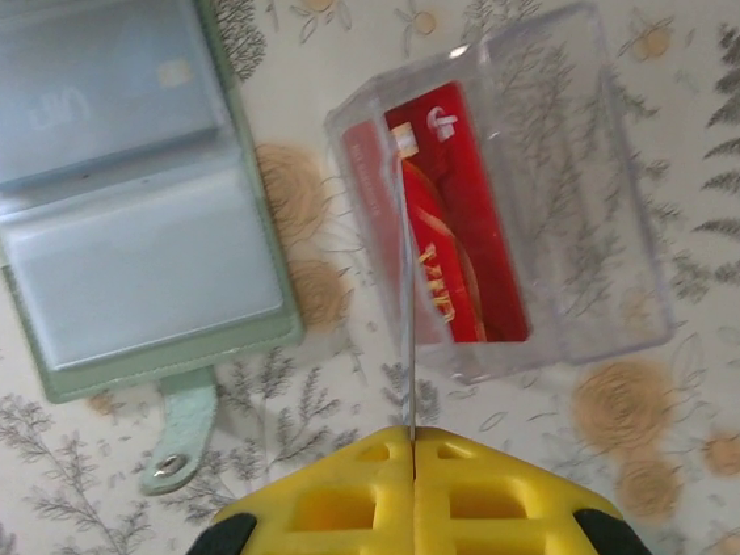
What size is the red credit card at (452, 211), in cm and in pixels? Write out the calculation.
Physical span ≈ 8.5 cm
Endpoints: (421, 96), (487, 341)
Span in pixels = √((487 - 421)² + (341 - 96)²) = 254 px
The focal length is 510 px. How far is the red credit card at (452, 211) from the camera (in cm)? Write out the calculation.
Depth = focal length · physical span / span in pixels = 510 · 8.5 / 254 = 17.1 cm
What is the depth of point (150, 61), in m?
0.18
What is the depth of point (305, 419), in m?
0.21
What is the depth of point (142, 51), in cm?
18.4
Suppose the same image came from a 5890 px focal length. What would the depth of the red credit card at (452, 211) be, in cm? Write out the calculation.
Depth = focal length · physical span / span in pixels = 5890 · 8.5 / 254 = 197.1 cm
